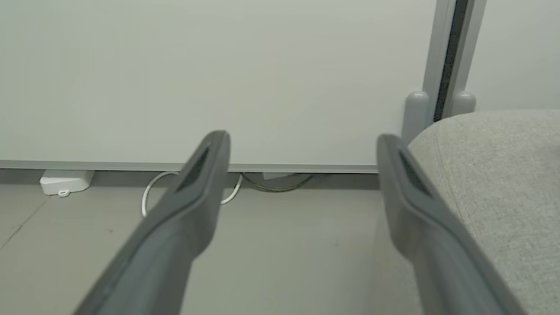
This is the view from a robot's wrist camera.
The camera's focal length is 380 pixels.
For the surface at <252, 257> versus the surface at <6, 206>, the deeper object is the surface at <6, 206>.
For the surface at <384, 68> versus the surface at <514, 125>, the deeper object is the surface at <384, 68>.
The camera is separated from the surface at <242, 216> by 75.3 cm.
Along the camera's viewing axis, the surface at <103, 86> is 68.0 cm out.
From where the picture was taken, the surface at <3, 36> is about 63.9 cm away.
